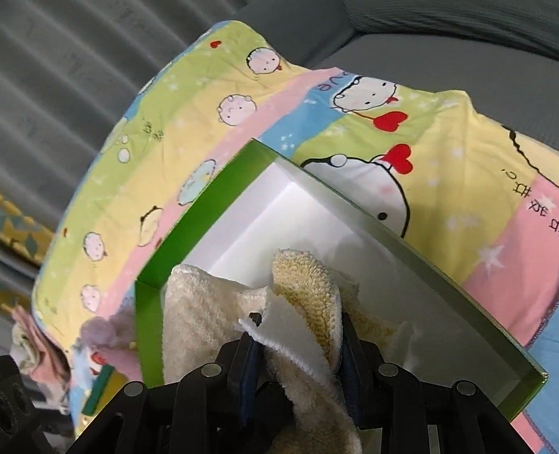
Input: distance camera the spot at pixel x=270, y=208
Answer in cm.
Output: around 28.3 centimetres
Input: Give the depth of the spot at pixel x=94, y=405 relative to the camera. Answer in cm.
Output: around 21.5 centimetres
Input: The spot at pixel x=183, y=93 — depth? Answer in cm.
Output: around 48.0 centimetres
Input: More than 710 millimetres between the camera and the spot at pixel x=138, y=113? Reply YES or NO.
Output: NO
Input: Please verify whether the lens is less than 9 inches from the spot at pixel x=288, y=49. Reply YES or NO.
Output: NO
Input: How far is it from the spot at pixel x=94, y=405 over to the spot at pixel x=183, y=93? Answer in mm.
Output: around 563 millimetres
